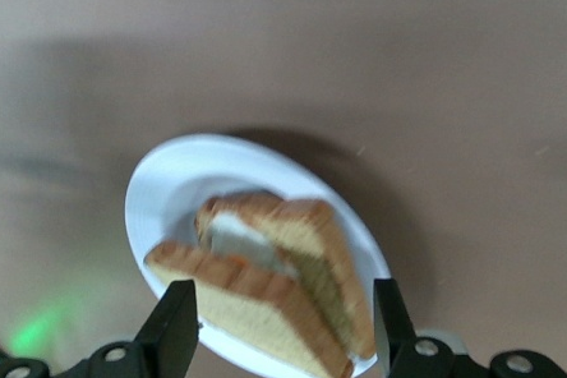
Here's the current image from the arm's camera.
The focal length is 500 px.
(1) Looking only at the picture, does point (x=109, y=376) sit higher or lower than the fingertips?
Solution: lower
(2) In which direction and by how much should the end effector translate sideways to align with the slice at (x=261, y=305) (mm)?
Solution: left 19 mm
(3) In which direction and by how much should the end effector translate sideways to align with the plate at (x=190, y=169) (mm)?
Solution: left 71 mm
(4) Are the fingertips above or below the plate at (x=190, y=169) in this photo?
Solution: below
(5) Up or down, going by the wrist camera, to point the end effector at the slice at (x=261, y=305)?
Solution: down
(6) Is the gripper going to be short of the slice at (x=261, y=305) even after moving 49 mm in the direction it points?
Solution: yes
